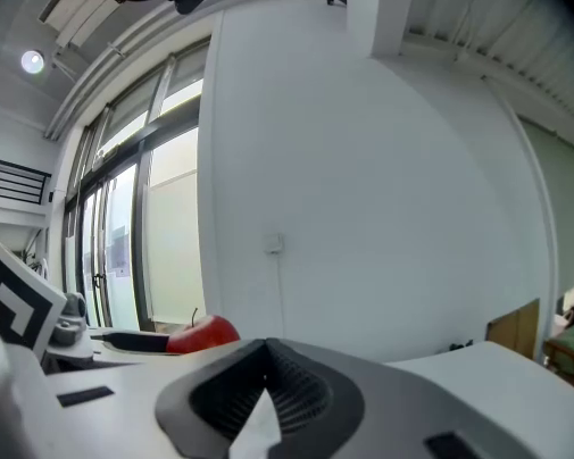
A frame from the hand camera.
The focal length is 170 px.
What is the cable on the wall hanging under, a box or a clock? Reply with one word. Box
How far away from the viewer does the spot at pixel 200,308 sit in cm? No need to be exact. 101 centimetres
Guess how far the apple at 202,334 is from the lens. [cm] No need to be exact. 13 centimetres
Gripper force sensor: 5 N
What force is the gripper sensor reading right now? The gripper force sensor is reading 5 N.
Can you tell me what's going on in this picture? A wide-angle view from a gripper shows a red apple on a white surface, with a large white wall and tall windows behind it.
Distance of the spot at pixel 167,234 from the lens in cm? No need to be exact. 116 centimetres
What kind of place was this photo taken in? It's a bright indoor room with white walls and tall, dark-framed windows.
